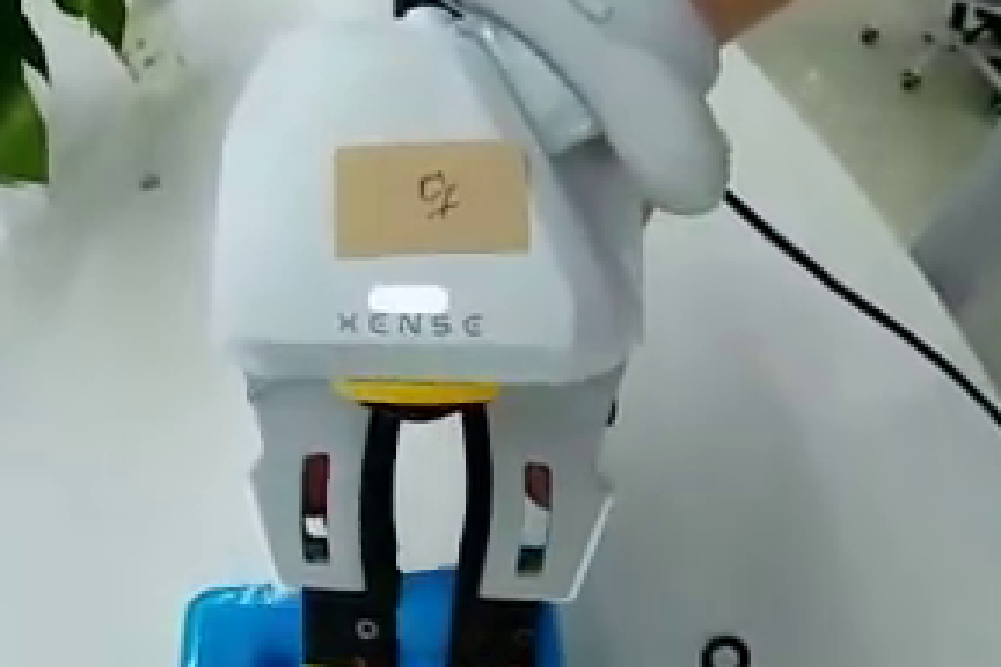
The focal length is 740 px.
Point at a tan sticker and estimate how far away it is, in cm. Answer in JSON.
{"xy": [408, 199], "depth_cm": 9.7}
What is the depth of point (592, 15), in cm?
9.2
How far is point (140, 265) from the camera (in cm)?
44.9
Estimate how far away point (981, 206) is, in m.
0.30
